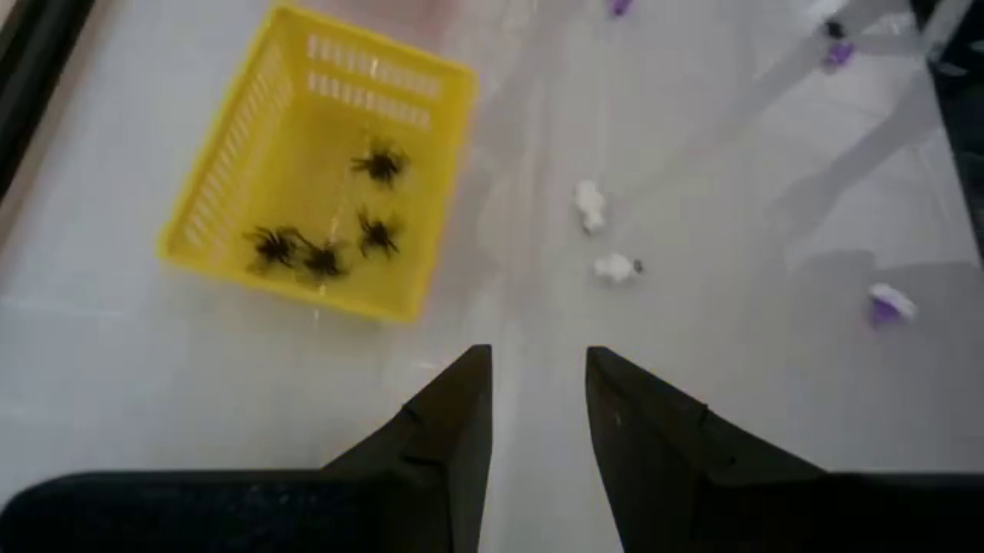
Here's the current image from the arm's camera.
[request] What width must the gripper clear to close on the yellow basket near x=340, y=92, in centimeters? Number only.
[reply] 11.1
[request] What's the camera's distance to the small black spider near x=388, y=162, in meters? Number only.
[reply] 0.302
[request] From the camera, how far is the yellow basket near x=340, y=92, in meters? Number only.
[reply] 0.298
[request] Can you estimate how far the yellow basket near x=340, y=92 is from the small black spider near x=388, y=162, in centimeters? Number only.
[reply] 5.0
